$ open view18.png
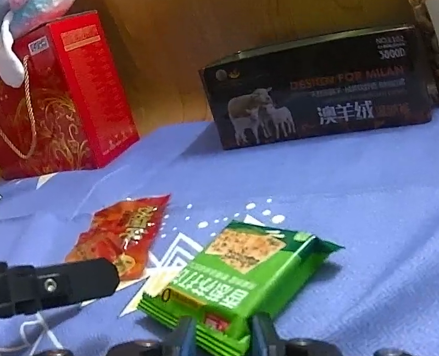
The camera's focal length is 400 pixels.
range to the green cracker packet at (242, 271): 16 cm
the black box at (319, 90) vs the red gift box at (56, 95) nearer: The black box
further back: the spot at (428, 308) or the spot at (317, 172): The spot at (317, 172)
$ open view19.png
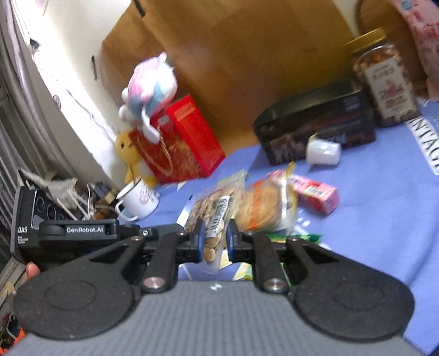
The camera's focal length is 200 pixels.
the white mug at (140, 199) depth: 49 cm
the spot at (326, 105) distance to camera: 25 cm
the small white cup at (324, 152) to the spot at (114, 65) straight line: 67 cm
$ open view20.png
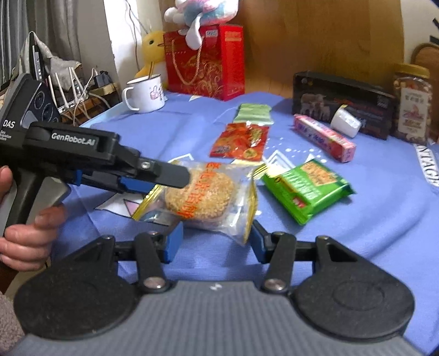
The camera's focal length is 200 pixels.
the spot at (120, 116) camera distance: 48 cm
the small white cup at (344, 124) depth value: 28 cm
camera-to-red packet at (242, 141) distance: 28 cm
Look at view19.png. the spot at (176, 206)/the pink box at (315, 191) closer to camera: The pink box at (315, 191)
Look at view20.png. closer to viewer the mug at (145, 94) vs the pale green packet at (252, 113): The pale green packet
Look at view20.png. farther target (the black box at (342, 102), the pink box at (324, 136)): The black box
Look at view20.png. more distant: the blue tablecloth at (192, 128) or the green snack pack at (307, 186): The blue tablecloth
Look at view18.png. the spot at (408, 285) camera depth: 15 cm
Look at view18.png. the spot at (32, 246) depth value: 31 cm
